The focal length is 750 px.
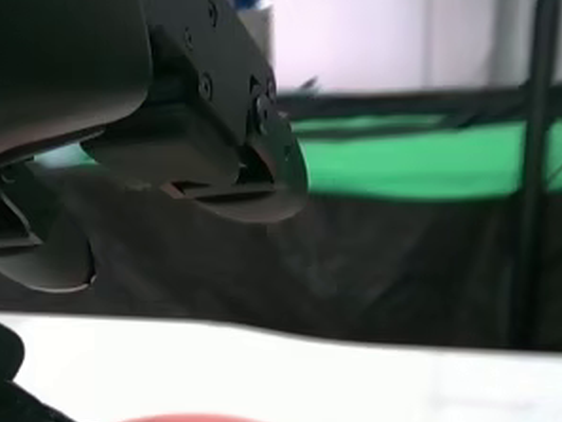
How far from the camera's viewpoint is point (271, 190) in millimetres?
136

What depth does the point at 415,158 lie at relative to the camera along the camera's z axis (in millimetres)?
837

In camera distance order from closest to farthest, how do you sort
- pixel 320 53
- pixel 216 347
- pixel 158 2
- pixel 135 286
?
pixel 158 2, pixel 216 347, pixel 135 286, pixel 320 53

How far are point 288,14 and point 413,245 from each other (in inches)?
54.82

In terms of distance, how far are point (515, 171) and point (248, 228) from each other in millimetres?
272

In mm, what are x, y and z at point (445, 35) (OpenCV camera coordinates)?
(420, -455, 2116)

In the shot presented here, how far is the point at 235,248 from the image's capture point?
2.756 ft

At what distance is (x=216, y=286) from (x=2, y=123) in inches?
31.02

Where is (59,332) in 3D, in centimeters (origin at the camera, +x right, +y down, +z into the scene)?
(-18.5, 10.1, 60.5)

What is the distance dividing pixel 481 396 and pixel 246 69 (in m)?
0.41

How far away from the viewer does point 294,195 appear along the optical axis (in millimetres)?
141

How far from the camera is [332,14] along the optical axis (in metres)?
2.04

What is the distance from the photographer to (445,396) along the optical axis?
1.604 feet

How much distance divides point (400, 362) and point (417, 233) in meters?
0.28

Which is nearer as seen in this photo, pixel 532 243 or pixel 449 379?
pixel 449 379

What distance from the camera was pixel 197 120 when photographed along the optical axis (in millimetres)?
110

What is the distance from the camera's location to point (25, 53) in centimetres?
7.3

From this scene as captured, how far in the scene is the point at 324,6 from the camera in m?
2.05

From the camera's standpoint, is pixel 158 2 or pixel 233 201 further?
pixel 233 201

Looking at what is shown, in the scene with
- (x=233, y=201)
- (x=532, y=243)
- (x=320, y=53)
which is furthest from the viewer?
(x=320, y=53)

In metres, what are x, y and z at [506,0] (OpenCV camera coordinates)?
(0.462, -0.434, 1.715)

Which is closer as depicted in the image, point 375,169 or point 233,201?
point 233,201
